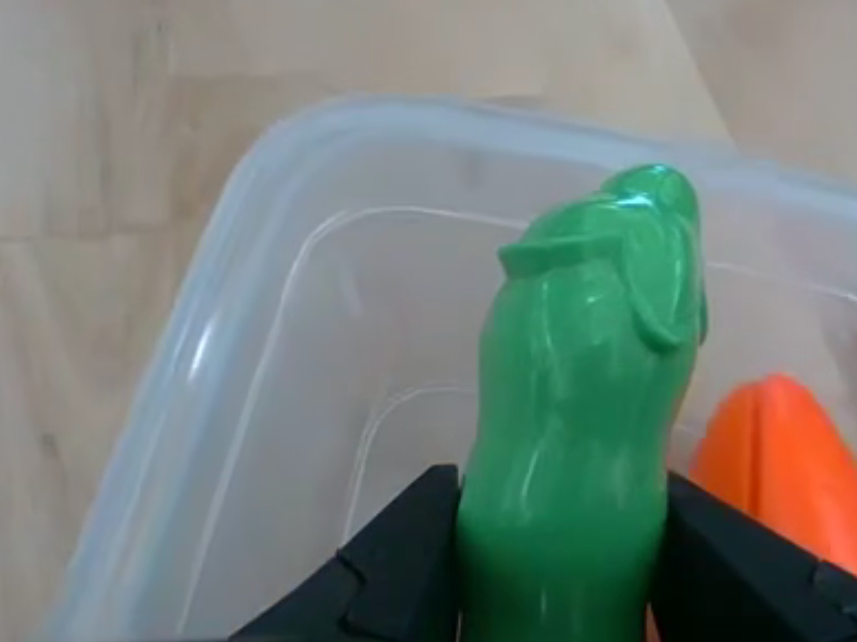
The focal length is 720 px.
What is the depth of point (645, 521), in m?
0.09
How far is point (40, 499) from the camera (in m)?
0.12
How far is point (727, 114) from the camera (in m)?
0.19
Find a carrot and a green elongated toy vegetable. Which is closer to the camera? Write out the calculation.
Carrot: at (771, 463), depth ~ 10.9 cm
Green elongated toy vegetable: at (594, 324), depth ~ 8.2 cm
Comparison: 8.2 < 10.9
Closer to the camera: green elongated toy vegetable
